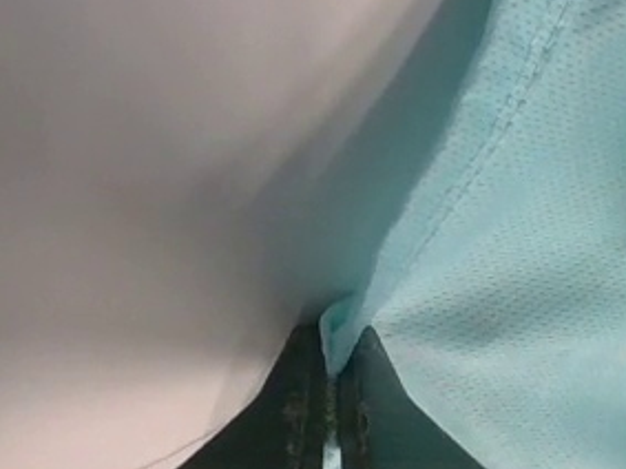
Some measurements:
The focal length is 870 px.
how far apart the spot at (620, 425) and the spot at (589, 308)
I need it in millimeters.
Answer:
51 millimetres
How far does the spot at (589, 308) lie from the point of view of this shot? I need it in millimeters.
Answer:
163 millimetres
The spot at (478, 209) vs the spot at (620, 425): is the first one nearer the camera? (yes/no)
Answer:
yes
